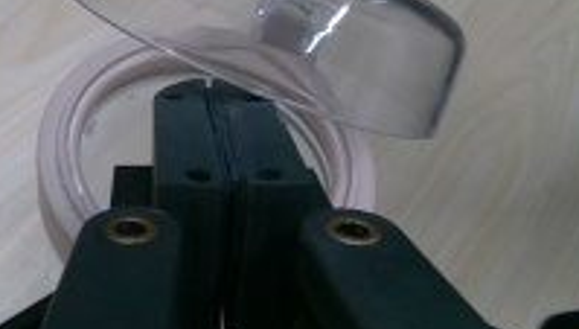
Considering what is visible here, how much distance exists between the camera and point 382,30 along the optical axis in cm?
10.7

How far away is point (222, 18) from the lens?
0.101 metres

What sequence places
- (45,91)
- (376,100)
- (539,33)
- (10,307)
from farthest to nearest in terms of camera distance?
(539,33), (45,91), (10,307), (376,100)

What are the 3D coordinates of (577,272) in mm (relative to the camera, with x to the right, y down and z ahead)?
(110, 42, 276)

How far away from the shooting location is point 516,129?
12.36 inches

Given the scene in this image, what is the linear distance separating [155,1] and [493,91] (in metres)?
0.254

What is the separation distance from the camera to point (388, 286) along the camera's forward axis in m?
0.069

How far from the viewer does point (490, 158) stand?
0.300 meters

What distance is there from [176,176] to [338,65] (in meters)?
0.036

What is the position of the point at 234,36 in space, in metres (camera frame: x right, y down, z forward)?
(-0.009, -0.021, 0.101)

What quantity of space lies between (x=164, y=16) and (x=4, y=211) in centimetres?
15.5

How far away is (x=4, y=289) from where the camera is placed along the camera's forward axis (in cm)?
20.6

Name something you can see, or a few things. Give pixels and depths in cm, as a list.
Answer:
- raised lid (263, 7): 10.2 cm

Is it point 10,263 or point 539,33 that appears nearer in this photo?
point 10,263

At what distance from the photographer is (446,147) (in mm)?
297

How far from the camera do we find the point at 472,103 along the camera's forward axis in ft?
1.040

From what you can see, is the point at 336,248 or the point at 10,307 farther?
the point at 10,307

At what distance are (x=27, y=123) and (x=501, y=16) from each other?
25.5 centimetres
